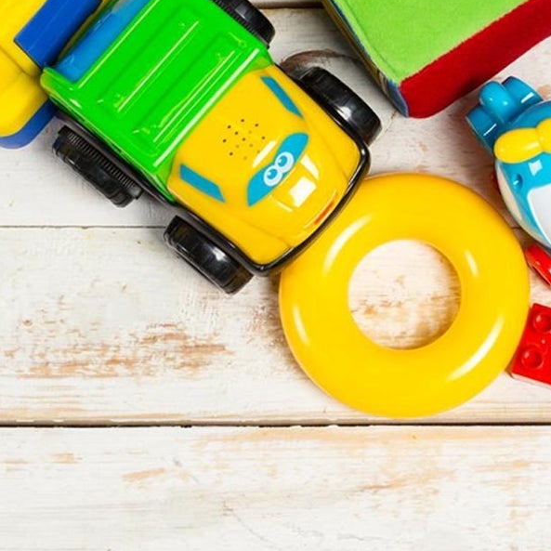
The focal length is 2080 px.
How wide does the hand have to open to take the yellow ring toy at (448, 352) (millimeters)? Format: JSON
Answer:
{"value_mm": 85}
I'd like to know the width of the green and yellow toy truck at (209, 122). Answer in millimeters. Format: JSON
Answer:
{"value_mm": 78}
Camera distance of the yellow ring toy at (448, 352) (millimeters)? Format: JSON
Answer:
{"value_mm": 705}
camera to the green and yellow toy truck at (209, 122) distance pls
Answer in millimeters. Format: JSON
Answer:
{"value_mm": 685}
